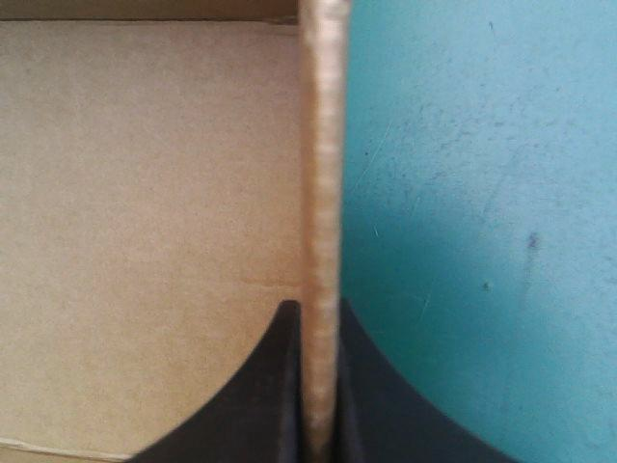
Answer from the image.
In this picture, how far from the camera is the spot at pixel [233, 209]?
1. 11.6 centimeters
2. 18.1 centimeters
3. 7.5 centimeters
2
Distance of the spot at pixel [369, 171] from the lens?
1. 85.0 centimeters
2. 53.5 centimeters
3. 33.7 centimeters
3
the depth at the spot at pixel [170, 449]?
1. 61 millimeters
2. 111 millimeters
1
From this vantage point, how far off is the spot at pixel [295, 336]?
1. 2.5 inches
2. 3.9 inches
2
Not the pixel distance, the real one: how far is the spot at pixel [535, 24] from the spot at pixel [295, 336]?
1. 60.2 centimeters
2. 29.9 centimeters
2
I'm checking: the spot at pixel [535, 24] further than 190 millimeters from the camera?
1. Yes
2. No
1
